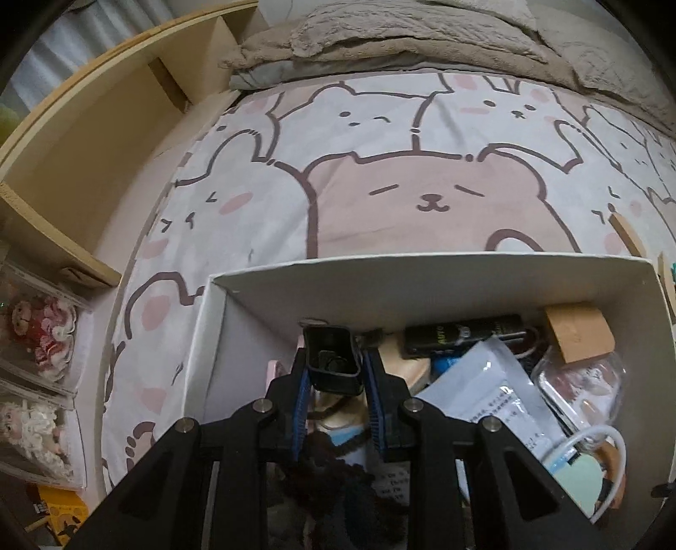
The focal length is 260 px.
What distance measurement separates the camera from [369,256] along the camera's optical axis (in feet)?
0.326

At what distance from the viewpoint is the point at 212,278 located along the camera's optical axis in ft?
0.368

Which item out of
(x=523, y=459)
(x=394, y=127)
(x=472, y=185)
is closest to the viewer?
(x=523, y=459)

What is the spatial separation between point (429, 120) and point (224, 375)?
41.5cm

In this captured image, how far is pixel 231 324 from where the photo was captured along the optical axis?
0.124 metres

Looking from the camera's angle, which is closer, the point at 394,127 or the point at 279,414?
the point at 279,414

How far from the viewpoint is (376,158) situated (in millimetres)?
300

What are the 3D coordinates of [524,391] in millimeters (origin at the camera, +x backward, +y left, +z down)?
(-104, -102, 55)

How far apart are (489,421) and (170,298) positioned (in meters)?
0.304

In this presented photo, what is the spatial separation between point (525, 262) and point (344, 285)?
0.085 metres

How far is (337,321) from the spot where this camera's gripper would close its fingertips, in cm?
3.0

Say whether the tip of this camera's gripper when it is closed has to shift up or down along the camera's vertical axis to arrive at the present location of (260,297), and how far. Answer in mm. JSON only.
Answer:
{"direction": "up", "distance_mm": 31}

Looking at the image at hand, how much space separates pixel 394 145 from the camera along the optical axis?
30.6 centimetres

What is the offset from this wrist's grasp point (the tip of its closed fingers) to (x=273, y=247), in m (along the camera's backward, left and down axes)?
(-0.131, 0.064, -0.079)

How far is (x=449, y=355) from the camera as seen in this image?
143mm

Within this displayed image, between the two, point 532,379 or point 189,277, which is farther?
point 189,277

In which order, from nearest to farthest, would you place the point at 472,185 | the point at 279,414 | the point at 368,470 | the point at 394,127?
the point at 279,414 < the point at 368,470 < the point at 472,185 < the point at 394,127

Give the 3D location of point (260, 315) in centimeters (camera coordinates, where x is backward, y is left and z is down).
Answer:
(-14.6, 4.3, 1.5)

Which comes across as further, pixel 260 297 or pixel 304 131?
pixel 304 131

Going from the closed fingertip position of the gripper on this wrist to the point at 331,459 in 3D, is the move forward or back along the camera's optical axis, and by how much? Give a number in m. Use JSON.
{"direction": "back", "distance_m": 0.025}

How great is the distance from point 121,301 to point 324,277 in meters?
0.321

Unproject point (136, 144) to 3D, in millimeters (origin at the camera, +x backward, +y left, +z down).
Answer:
(-456, 530, -387)

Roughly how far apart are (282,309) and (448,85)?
1.721 feet

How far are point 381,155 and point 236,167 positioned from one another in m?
0.220

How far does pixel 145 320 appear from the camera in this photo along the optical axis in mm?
243

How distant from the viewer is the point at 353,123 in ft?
1.133

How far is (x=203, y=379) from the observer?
99 millimetres
